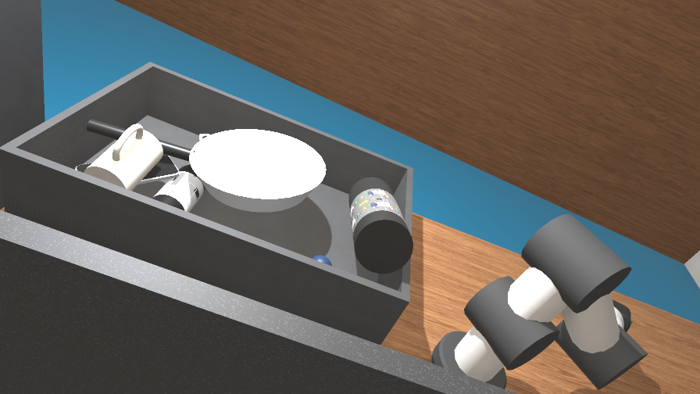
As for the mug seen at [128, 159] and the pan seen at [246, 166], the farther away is the pan.
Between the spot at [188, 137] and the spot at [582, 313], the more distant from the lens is the spot at [188, 137].
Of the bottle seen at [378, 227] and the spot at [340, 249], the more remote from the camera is the spot at [340, 249].
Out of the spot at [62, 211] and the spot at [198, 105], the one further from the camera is the spot at [198, 105].
